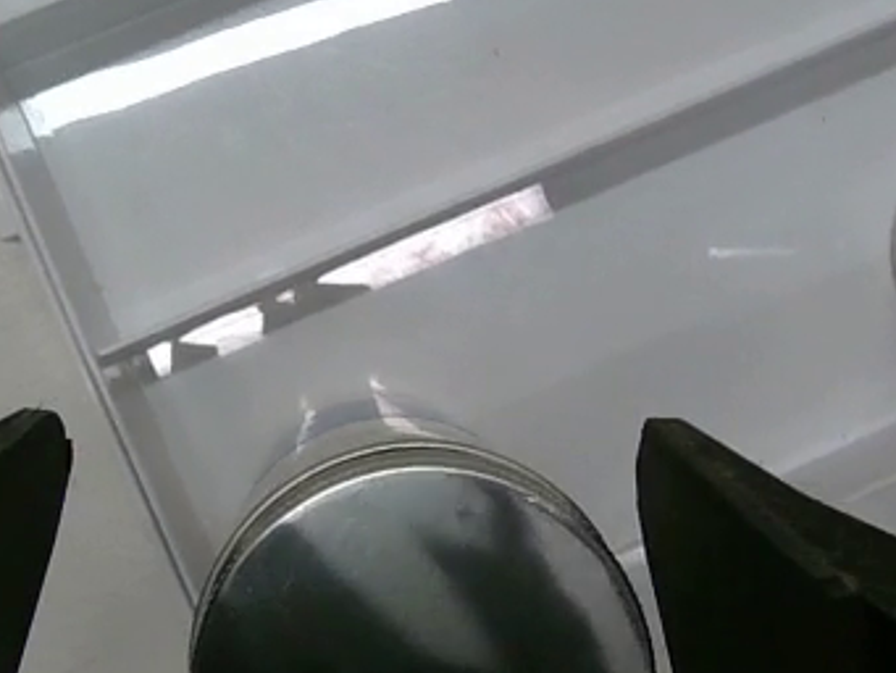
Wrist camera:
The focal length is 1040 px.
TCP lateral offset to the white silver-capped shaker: Right 1.1 cm
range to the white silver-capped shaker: 12.1 cm
